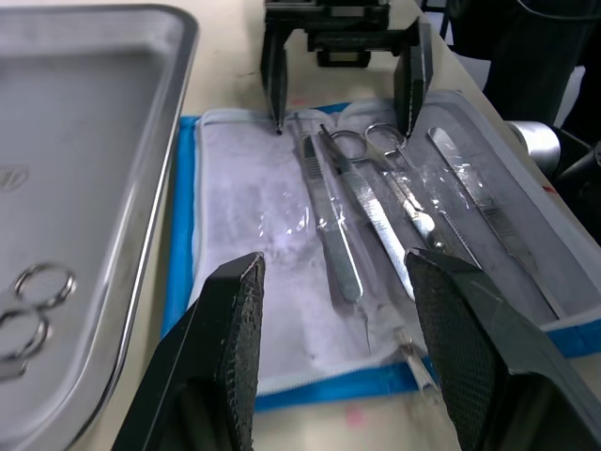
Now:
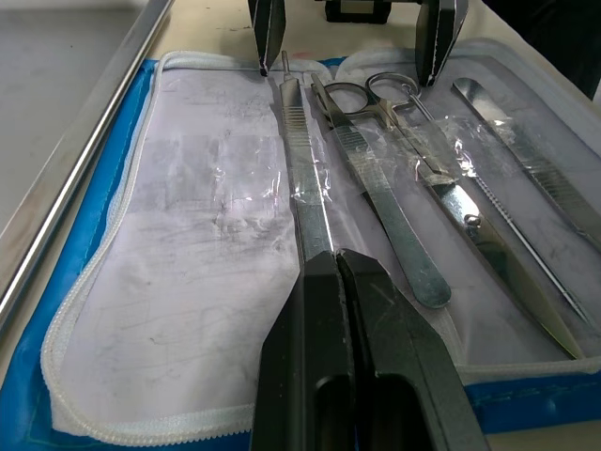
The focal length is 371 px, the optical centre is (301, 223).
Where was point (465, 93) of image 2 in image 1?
[436, 141]
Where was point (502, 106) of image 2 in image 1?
[463, 153]
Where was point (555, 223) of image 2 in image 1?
[493, 244]
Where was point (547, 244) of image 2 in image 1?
[488, 261]
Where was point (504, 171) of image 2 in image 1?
[461, 206]
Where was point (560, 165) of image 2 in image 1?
[498, 200]
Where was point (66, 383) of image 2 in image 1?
hidden
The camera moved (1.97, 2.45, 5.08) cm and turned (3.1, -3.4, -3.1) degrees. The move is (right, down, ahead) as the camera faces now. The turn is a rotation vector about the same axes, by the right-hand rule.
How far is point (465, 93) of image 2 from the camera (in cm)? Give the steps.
In image 1: (436, 141)
Lens distortion: small
With the camera's turn undone = (436, 141) rotated by (-3.1, 3.4, 3.1) degrees = (464, 168)
Parallax in y = 168 - 93 = 75 px
Pixels from centre = 168 - 223 = -55 px
Depth = (focal length * move down - pixels from centre * move ahead) / parallax = (371 * 2.45 - (-55) * 5.08) / 75 = (908.95 - (-279.4)) / 75 = 1188.35 / 75 = 15.8 cm
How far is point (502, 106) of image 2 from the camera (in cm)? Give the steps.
In image 1: (463, 153)
Lens distortion: small
With the camera's turn undone = (463, 153) rotated by (-3.1, 3.4, 3.1) degrees = (492, 182)
Parallax in y = 182 - 106 = 76 px
Pixels from centre = 182 - 223 = -41 px
Depth = (focal length * move down - pixels from centre * move ahead) / parallax = (371 * 2.45 - (-41) * 5.08) / 76 = (908.95 - (-208.28)) / 76 = 1117.23 / 76 = 14.7 cm
